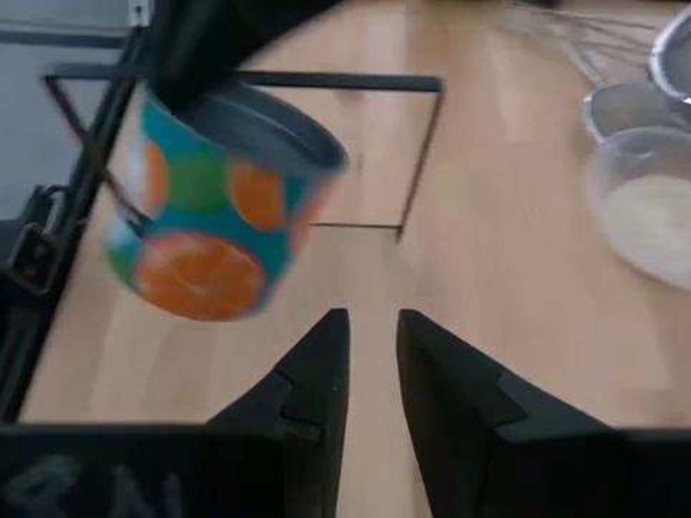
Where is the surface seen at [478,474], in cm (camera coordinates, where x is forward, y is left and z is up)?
(6.5, -1.9, -3.0)

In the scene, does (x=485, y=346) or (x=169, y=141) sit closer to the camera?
(x=169, y=141)

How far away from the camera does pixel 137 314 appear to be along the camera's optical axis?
305 mm

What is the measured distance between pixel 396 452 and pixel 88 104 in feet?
1.42

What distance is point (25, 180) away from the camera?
4.109 ft

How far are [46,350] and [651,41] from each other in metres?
0.69

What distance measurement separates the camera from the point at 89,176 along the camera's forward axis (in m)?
0.41

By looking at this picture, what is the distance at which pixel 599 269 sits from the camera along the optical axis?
0.40 metres

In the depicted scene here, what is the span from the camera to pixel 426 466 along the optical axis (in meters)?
0.09

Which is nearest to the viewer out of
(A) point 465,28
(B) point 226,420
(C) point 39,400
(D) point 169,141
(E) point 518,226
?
(B) point 226,420

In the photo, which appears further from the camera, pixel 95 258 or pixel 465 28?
pixel 465 28

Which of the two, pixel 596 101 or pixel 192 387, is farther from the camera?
pixel 596 101

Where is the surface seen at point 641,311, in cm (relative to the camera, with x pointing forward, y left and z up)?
(38.0, -23.9, -4.2)

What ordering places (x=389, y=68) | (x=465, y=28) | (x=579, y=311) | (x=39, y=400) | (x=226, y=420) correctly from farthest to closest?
(x=465, y=28), (x=389, y=68), (x=579, y=311), (x=39, y=400), (x=226, y=420)

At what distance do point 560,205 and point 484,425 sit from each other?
41.4 cm

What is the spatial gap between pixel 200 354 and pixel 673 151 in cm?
43.7

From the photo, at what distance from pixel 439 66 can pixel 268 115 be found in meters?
0.41

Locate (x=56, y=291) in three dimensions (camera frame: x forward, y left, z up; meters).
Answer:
(0.356, 0.227, -0.025)

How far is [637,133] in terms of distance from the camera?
415mm

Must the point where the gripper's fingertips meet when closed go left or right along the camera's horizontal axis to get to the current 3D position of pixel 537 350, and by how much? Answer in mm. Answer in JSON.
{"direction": "right", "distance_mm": 139}

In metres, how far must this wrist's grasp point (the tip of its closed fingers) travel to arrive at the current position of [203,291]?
0.06

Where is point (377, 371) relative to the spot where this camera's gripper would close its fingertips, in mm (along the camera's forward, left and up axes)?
(188, -13, -54)

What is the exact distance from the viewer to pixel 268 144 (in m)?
0.16

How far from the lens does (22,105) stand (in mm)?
1385

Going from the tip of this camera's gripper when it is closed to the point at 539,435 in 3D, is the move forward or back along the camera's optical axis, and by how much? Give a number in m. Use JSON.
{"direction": "back", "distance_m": 0.053}

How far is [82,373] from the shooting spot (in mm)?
331

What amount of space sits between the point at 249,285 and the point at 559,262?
1.092 ft
